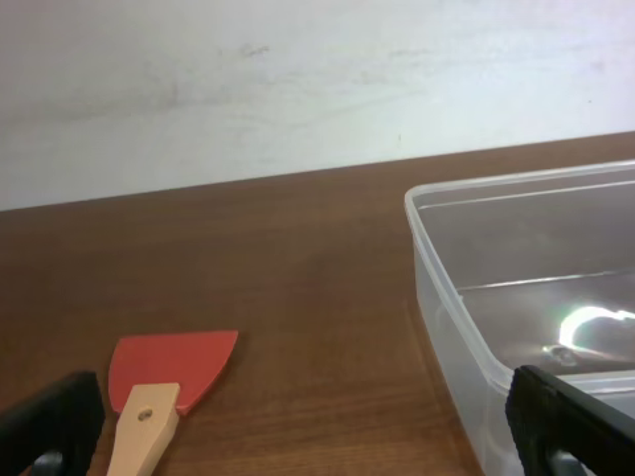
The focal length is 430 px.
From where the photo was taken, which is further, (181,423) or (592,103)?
(592,103)

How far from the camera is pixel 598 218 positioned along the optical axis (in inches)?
13.27

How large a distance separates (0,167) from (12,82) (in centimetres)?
12.4

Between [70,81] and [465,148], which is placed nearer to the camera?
[70,81]

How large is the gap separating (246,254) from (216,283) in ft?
0.17

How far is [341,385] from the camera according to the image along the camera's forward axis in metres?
0.30

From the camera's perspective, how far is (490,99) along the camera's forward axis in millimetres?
585

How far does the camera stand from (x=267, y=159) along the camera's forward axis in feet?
1.99

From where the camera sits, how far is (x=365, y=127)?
0.59 metres

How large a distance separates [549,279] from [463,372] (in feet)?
0.62

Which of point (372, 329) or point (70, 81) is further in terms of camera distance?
point (70, 81)

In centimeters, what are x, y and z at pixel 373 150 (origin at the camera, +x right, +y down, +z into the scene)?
(7.9, -12.4, 61.0)

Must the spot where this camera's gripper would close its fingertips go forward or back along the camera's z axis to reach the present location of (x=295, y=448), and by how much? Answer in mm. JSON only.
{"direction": "forward", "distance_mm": 167}

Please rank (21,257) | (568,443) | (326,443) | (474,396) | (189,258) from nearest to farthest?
1. (568,443)
2. (474,396)
3. (326,443)
4. (189,258)
5. (21,257)

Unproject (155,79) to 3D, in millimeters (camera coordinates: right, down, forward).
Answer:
(-209, -203, 546)

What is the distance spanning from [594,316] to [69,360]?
0.42m

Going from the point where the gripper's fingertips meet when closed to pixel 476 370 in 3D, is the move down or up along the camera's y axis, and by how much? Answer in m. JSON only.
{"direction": "down", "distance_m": 0.027}

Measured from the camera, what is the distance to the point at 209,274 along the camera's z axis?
0.43m

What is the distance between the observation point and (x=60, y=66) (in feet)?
1.75

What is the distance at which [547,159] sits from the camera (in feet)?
1.86

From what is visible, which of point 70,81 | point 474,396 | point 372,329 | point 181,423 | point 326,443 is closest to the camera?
point 474,396

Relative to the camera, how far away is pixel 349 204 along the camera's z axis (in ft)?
1.71

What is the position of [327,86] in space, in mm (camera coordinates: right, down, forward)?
(12, -199, 564)

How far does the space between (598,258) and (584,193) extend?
0.222ft

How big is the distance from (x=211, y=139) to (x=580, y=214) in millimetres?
447

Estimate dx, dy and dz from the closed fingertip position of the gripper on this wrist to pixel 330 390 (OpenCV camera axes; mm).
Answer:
(11, 72, 201)

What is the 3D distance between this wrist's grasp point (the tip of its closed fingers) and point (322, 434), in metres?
0.20
